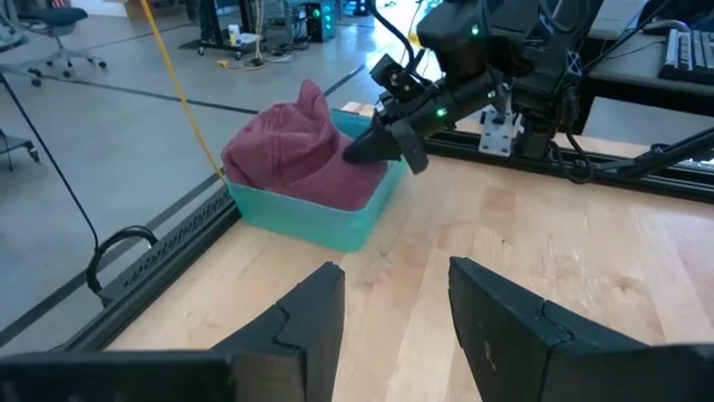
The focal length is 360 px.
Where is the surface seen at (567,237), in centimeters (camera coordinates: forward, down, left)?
(45.2, 4.1, -26.1)

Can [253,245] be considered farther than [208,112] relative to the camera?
No

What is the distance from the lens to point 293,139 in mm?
420

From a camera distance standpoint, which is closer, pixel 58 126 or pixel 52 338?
pixel 52 338

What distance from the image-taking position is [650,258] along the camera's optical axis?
42.2cm

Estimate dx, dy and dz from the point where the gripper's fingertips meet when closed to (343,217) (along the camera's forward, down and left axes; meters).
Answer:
(0.296, -0.005, 0.029)

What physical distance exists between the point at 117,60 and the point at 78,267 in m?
3.635

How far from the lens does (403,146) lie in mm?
416

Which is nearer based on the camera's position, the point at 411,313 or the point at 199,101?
the point at 411,313

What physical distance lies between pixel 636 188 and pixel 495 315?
59.4 centimetres

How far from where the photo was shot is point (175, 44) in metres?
4.722

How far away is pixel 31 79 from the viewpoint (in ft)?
11.542

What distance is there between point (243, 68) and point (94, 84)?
1460 millimetres

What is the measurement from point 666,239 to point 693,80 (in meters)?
0.479

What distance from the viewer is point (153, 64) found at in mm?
4077

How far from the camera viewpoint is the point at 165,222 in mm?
1837

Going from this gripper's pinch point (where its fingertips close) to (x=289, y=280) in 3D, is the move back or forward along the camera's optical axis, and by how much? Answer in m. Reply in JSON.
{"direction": "forward", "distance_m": 0.287}

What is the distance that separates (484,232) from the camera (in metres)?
0.460

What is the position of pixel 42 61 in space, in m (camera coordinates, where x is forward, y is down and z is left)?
(3.577, -1.430, 3.172)

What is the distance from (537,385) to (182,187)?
2299 millimetres

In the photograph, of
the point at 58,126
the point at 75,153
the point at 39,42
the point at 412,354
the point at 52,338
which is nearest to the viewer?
the point at 412,354

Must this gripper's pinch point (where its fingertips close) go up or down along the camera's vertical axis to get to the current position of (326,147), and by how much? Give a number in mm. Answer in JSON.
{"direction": "up", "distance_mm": 89}

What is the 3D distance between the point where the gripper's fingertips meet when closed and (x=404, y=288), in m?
0.289

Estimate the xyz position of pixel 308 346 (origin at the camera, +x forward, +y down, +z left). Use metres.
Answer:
(0.062, 0.025, 0.009)

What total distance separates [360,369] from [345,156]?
0.804 feet

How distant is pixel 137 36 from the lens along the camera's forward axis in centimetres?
503.8

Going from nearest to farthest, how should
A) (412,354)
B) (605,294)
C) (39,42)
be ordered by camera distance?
(412,354) → (605,294) → (39,42)
